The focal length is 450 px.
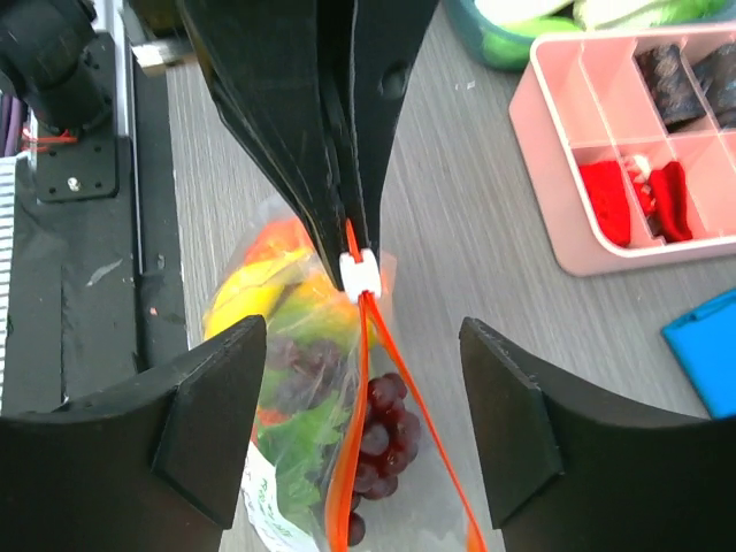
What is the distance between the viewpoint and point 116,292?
0.40m

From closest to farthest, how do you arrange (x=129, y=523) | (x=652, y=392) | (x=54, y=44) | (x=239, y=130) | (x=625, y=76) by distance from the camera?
(x=129, y=523), (x=239, y=130), (x=54, y=44), (x=652, y=392), (x=625, y=76)

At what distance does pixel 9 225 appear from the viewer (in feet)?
1.33

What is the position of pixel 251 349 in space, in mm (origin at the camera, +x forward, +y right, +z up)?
(133, -35, -22)

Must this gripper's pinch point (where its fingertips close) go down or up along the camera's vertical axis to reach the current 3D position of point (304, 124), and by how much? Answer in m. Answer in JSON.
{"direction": "up", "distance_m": 0.054}

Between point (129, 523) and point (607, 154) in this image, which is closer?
point (129, 523)

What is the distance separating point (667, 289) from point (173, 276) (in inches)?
19.20

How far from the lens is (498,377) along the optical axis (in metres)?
0.11

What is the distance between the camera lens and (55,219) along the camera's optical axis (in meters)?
0.41

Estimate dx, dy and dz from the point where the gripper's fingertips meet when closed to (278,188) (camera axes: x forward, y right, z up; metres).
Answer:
(0.009, -0.029, 0.049)

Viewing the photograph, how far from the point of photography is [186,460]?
8.7 centimetres

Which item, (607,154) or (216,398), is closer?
(216,398)

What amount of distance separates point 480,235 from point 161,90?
0.37 metres

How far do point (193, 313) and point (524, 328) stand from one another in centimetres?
30.5

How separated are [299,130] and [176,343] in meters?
0.34

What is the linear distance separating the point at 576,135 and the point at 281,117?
45.6cm

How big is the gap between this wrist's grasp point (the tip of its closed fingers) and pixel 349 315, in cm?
10.9

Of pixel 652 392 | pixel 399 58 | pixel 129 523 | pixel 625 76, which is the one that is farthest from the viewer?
pixel 625 76

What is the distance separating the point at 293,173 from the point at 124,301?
0.34m

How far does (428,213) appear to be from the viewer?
454 millimetres

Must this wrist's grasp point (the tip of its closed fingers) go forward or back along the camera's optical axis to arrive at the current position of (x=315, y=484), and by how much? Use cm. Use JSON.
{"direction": "forward", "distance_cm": 5.3}

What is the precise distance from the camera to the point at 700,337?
416 millimetres

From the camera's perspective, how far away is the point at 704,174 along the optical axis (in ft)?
1.50

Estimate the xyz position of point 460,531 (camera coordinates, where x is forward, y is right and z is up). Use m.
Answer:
(0.363, 0.074, -0.209)

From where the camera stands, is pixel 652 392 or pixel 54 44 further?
pixel 652 392

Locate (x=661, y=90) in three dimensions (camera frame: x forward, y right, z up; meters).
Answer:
(0.438, 0.287, 0.182)

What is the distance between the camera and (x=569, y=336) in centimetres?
42.7
